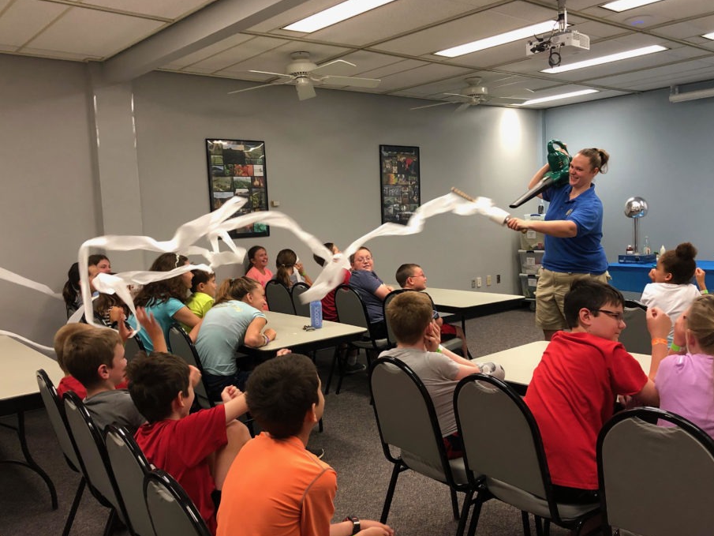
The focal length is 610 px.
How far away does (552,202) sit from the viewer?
360 cm

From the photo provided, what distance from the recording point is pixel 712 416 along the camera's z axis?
1.69 m

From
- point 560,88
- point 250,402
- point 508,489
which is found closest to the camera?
point 250,402

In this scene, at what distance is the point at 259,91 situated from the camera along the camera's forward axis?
252 inches

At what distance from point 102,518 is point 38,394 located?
2.35 ft

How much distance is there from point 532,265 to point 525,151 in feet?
5.72

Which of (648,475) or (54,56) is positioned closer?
(648,475)

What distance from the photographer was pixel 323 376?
550 centimetres

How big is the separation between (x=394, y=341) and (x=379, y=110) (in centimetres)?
370

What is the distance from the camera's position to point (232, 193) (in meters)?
6.23

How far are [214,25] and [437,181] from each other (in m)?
4.59

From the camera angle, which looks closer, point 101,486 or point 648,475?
point 648,475

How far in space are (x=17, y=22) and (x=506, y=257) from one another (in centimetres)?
685

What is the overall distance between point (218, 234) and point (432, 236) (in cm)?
542

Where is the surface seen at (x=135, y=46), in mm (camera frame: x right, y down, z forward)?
(-1749, -1742, 4817)

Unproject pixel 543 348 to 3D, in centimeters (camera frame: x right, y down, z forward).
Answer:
(94, 40, 306)

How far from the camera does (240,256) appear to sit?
9.31 feet

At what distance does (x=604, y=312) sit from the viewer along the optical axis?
6.75 ft

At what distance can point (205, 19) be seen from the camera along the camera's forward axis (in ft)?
13.3

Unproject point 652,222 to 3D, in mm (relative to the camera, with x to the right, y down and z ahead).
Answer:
(3957, -613, 8203)

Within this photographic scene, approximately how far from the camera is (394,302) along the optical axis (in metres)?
2.46

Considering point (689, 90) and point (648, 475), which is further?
point (689, 90)

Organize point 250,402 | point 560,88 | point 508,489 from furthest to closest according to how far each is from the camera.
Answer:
point 560,88 → point 508,489 → point 250,402
